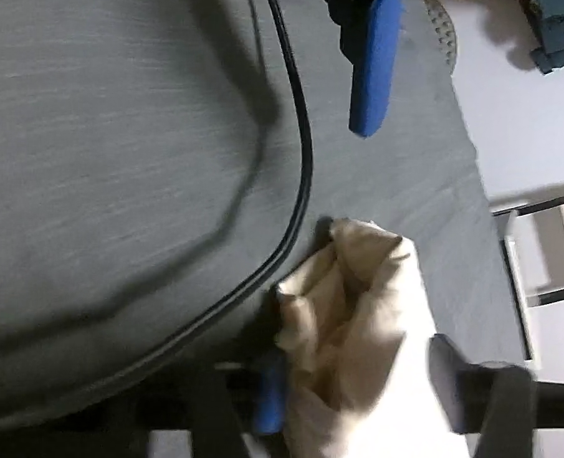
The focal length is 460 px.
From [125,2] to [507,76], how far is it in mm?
1603

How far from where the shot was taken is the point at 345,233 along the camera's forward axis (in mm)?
185

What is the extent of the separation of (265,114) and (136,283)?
8.7 centimetres

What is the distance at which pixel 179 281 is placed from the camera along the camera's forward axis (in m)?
0.120

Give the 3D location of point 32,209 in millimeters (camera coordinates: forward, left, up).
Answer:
(87, 53, 4)

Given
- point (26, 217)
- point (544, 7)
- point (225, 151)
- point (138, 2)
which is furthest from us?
point (544, 7)

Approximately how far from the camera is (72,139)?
9.8 centimetres

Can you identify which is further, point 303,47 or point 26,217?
point 303,47

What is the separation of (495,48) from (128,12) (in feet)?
5.278

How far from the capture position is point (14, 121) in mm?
86

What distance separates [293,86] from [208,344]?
0.370 feet

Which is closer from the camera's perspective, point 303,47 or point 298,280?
point 298,280

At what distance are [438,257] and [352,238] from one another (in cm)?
14.7

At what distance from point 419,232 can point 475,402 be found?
0.674 feet

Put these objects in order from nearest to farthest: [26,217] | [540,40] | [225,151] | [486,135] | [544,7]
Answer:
[26,217] < [225,151] < [544,7] < [540,40] < [486,135]

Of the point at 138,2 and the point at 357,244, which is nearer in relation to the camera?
the point at 138,2

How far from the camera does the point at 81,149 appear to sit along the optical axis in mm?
100

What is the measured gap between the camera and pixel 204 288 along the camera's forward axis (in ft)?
0.419

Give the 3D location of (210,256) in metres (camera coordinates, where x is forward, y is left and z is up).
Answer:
(0.132, 0.021, -0.008)

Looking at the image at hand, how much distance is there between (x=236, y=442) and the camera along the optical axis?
0.068 meters

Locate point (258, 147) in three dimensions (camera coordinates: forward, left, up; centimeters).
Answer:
(16.2, 0.9, 2.9)

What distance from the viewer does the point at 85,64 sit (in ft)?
0.340

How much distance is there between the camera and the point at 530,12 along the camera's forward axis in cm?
119.8
